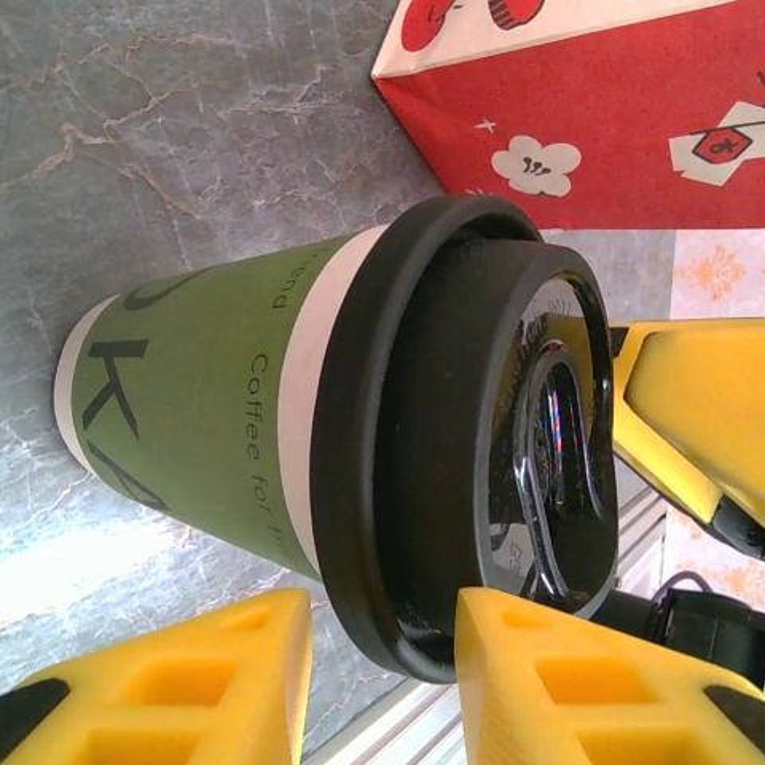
lateral and vertical end effector move to the black lid at (462, 431)	11 mm right and 29 mm up
the olive-green cup at (207, 415) horizontal side vs hand	Left
the black lid at (462, 431) depth along approach from the jaw tips	5 mm
